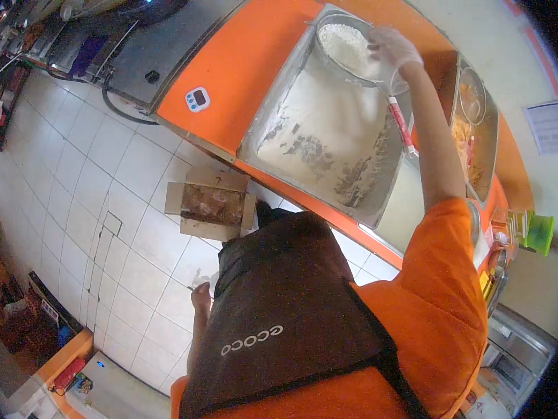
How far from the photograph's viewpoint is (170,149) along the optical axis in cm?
132.0

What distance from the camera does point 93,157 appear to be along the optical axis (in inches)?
49.40

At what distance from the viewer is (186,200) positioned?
44.82 inches

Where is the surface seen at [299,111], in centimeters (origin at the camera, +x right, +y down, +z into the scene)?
(5.9, -26.2, 53.2)

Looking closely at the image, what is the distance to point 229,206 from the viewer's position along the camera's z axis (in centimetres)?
118.4

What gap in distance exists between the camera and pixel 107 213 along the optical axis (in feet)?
4.325

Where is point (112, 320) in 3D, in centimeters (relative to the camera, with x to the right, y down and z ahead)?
(-152.0, 105.3, 134.5)

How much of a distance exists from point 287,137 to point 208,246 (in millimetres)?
1145

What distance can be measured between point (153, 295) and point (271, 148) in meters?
1.587

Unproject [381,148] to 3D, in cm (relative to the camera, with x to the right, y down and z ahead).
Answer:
(28.3, -16.5, 52.2)

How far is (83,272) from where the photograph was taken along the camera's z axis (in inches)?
52.08

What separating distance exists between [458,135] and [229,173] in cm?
121.2

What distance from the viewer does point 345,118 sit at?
1.805 ft

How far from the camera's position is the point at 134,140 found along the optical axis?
128.7 centimetres

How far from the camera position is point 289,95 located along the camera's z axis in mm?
523

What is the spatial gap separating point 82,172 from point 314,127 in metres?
1.932
